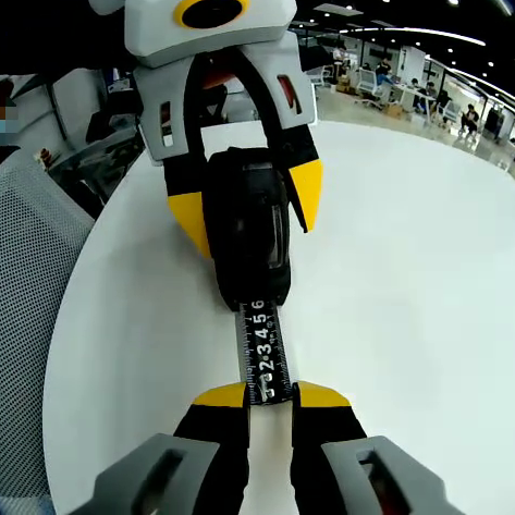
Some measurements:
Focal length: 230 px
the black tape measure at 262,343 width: 2.3 centimeters.
